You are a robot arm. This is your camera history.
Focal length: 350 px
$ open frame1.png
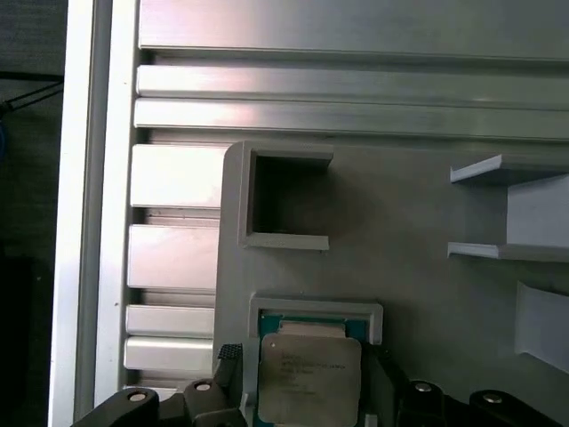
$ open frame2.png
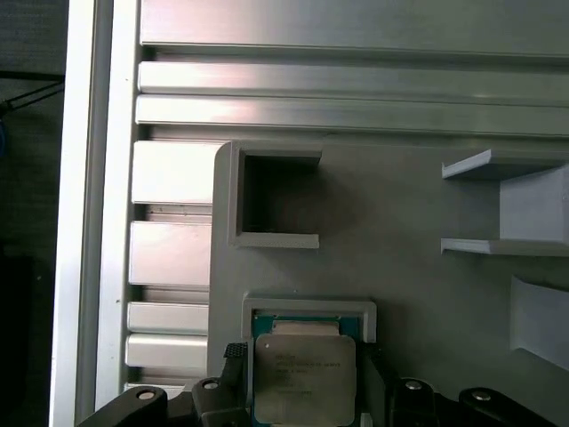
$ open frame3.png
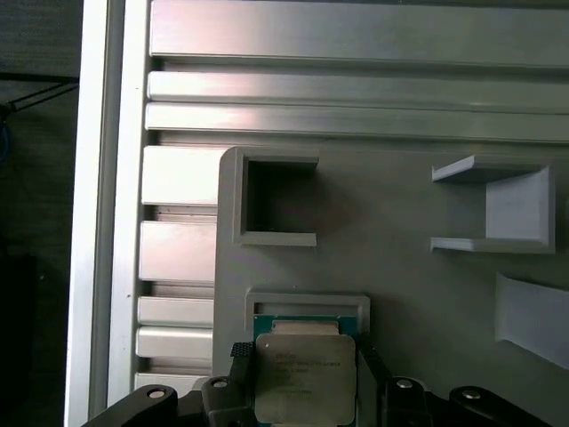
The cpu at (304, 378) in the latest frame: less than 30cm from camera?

yes

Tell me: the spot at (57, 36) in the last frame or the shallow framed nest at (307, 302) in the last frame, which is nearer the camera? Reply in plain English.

The shallow framed nest at (307, 302) in the last frame is closer to the camera.

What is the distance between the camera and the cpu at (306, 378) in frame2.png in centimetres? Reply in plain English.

Maybe 14.2cm.

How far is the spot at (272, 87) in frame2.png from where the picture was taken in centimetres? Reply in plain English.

I'd say 17.6cm.

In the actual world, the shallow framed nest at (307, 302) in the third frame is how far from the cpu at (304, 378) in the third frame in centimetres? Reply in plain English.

Close to 3.4cm.

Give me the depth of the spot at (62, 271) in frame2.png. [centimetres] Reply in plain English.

About 17.4cm.

